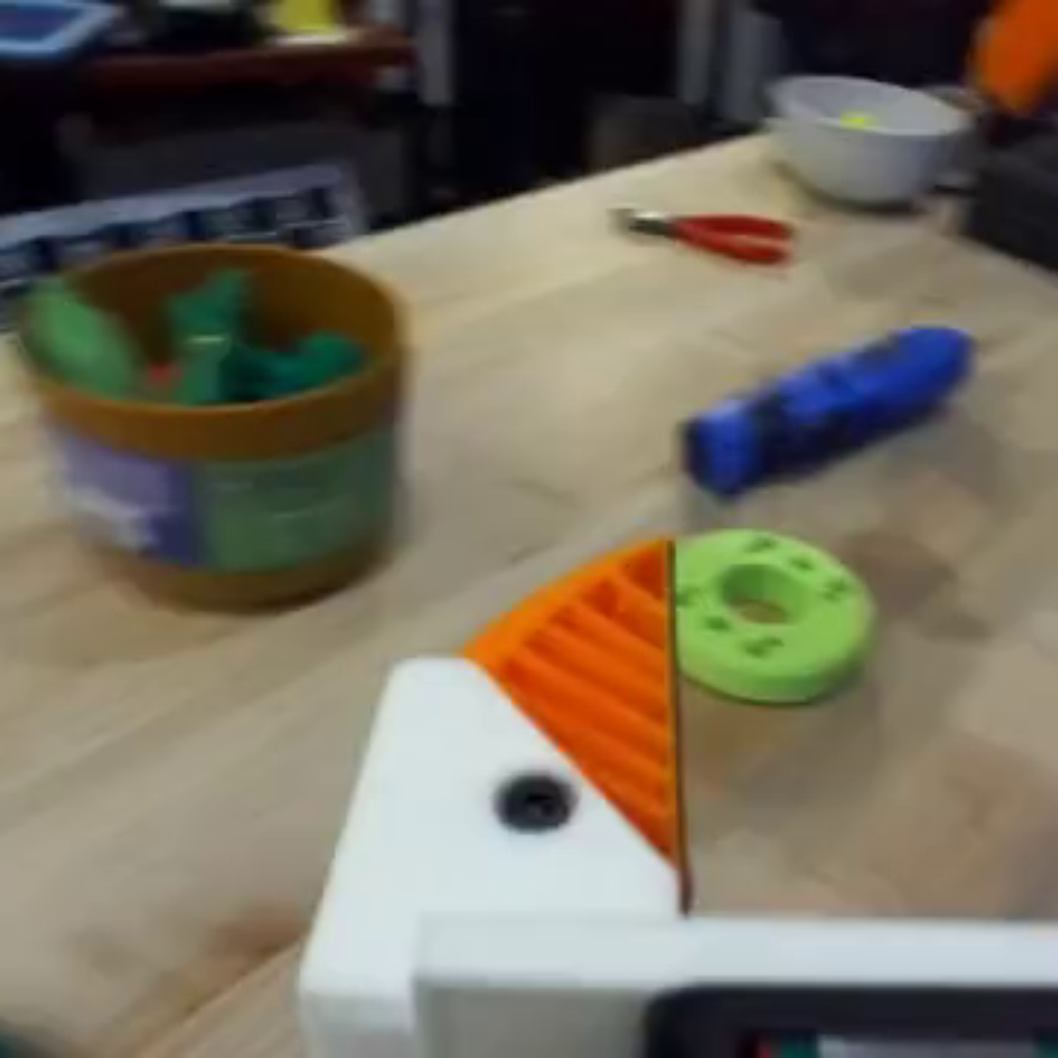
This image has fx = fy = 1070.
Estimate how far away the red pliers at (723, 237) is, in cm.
77.9
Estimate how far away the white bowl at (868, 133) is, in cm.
84.5
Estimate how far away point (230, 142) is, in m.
3.14
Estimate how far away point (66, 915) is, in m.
0.31
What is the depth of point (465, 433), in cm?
54.1
